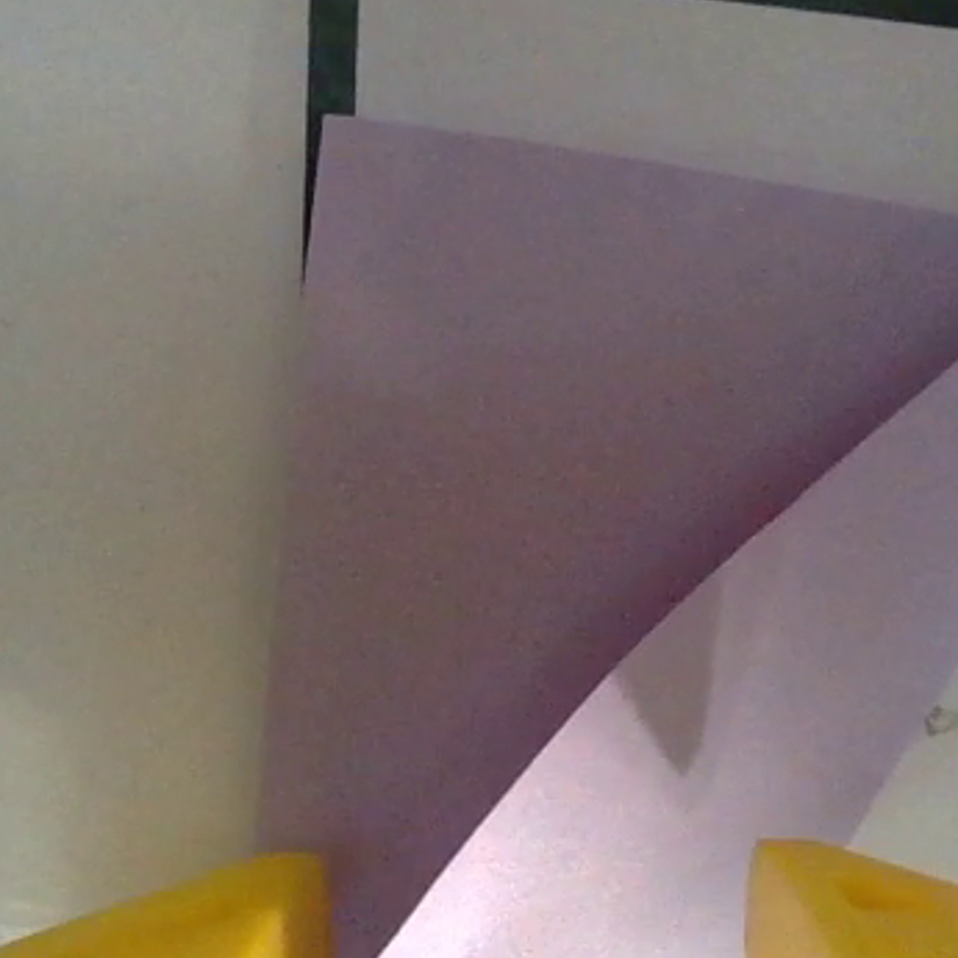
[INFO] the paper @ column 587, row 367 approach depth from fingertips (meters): 0.025
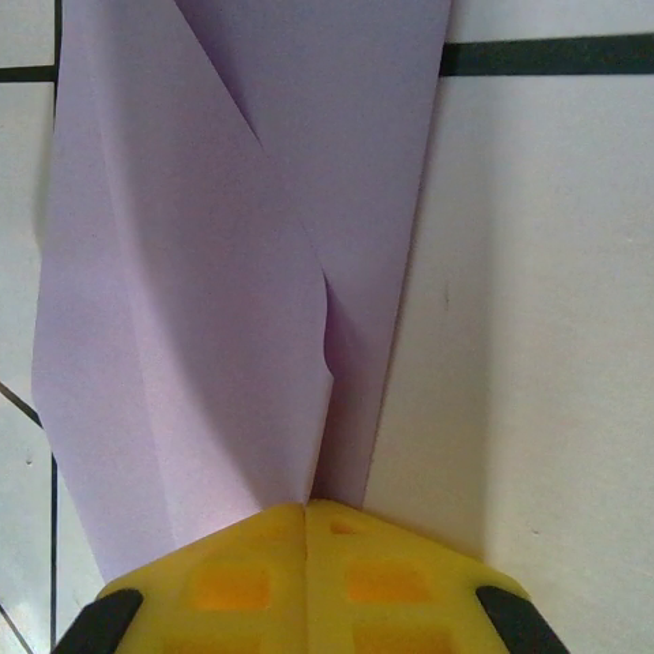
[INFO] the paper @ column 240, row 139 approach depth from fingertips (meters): 0.031
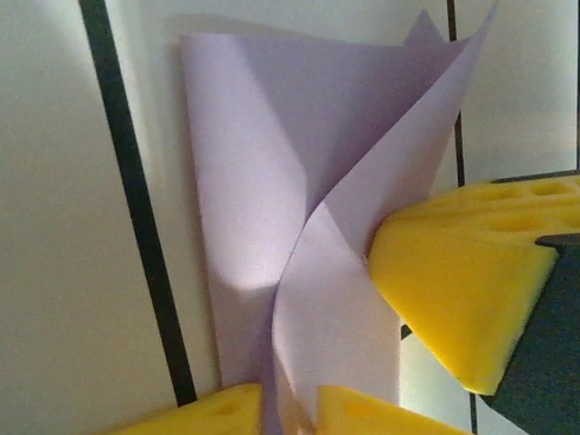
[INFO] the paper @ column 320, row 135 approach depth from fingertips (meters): 0.032
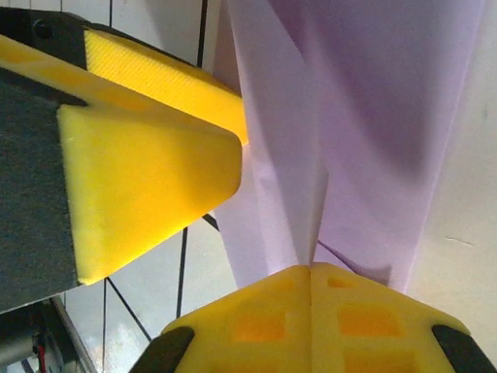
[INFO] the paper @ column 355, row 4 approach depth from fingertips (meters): 0.038
